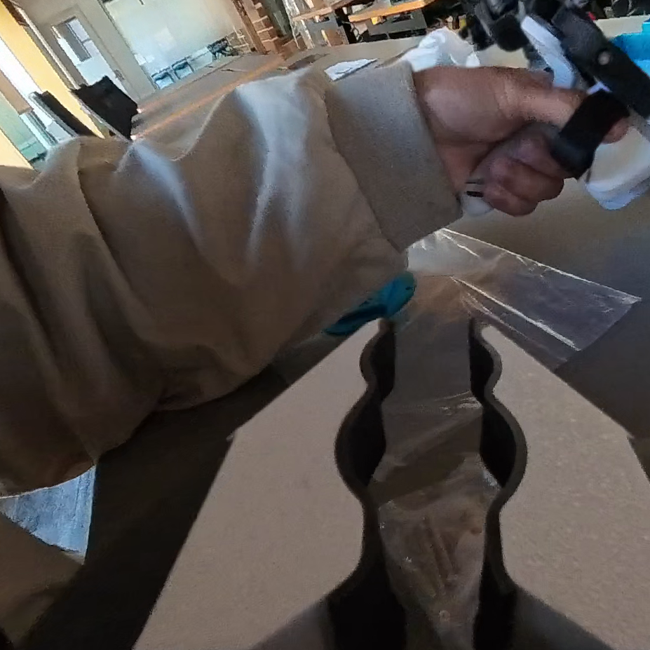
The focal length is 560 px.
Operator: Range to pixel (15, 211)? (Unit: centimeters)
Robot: 37.3 cm
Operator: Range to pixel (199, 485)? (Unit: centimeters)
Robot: 8.9 cm
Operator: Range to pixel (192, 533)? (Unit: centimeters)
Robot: 8.1 cm
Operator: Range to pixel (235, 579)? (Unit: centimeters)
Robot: 7.2 cm
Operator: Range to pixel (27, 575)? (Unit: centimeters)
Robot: 31.4 cm
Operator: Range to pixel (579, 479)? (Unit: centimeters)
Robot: 7.8 cm
